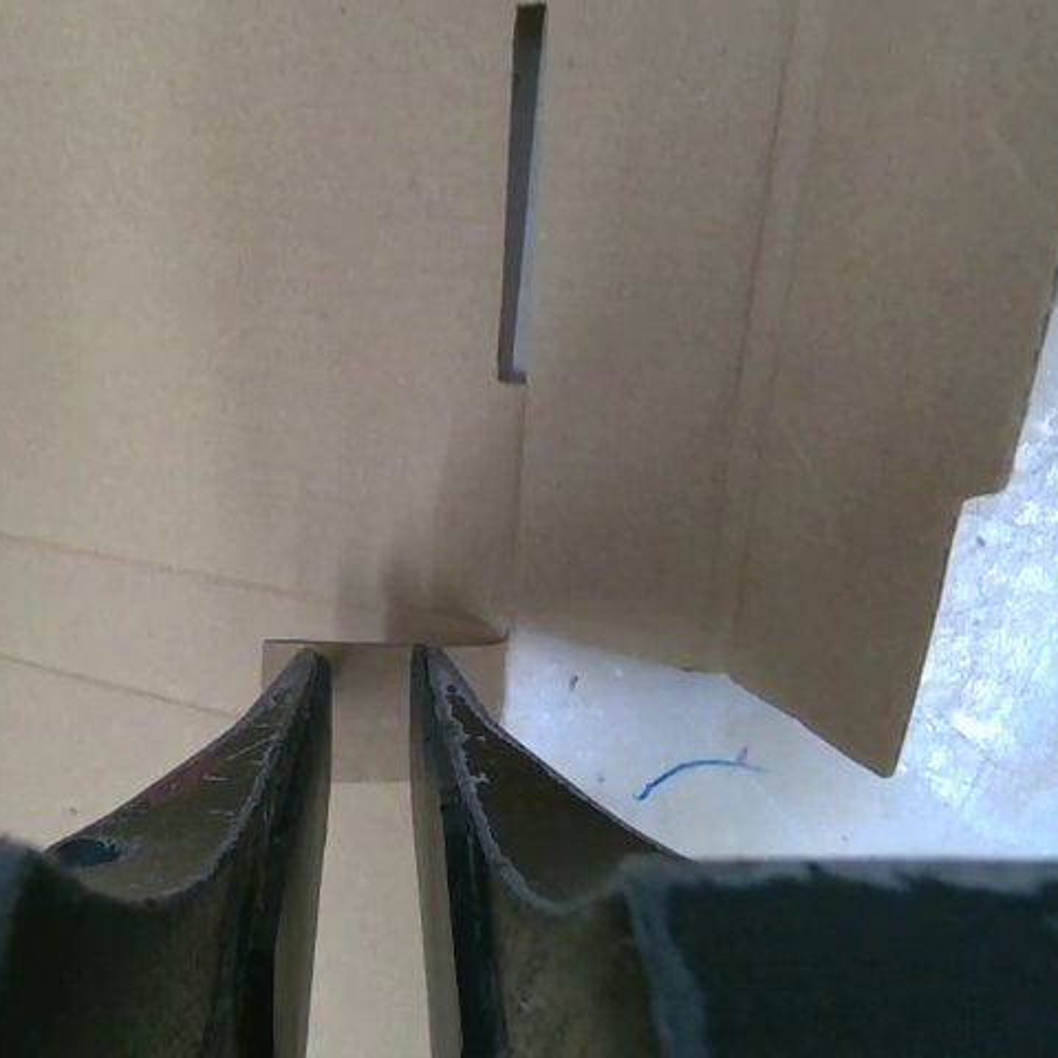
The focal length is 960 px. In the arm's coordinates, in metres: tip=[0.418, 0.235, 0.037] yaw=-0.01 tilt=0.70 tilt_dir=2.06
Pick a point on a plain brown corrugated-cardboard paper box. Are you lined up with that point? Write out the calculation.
Plain brown corrugated-cardboard paper box: pixel (54, 342)
Spot straight below the gripper: (410, 629)
Gap right in the picture: about -0.068 m
Gap up in the picture: about 0.046 m
Picture right, in the arm's axes = (cos(yaw), sin(yaw)) = (cos(-0.01), sin(-0.01)) = (1.000, -0.010)
Picture up, in the arm's axes = (-sin(yaw), cos(yaw)) = (0.010, 1.000)
Move = gap right * picture right + gap up * picture up = -0.068 * (1.000, -0.010) + 0.046 * (0.010, 1.000) = (-0.068, 0.047) m
New position = tip + move = (0.418, 0.235) + (-0.068, 0.047) = (0.350, 0.282) m
Distance to move = sqrt((-0.068)^2 + 0.047^2) = 0.083 m
Lined up (within 0.02 m)? 0.083 >= 0.02, so no
